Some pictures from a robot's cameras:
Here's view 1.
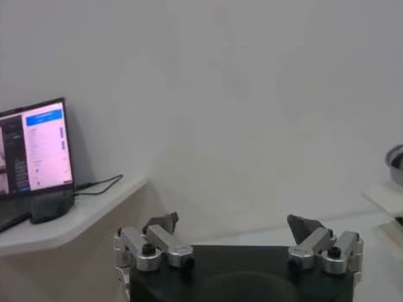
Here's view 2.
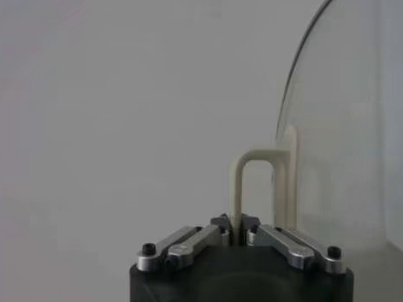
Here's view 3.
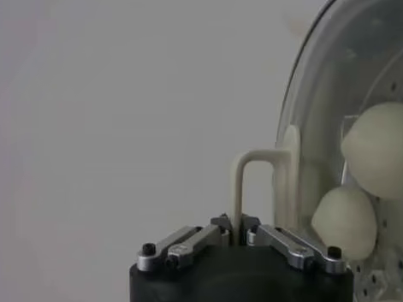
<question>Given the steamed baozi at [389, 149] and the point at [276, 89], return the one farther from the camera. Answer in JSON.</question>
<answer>{"answer": "point at [276, 89]"}</answer>
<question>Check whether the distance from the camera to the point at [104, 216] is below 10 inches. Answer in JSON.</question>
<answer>{"answer": false}</answer>
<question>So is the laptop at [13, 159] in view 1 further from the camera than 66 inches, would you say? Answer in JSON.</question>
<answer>{"answer": false}</answer>
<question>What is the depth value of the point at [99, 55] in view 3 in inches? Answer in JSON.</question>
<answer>{"answer_in": 23.1}</answer>
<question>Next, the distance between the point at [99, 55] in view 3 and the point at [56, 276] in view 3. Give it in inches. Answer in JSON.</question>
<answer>{"answer_in": 17.3}</answer>
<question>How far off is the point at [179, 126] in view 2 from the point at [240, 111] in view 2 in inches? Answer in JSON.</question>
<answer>{"answer_in": 5.3}</answer>
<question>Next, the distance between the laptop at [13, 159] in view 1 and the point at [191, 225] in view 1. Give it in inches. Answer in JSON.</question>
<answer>{"answer_in": 20.2}</answer>
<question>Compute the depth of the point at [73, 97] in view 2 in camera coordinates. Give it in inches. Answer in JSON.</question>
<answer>{"answer_in": 25.2}</answer>
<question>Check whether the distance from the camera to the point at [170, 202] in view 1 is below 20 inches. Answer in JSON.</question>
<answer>{"answer": false}</answer>
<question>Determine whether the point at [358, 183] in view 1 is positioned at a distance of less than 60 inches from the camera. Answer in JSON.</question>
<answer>{"answer": true}</answer>
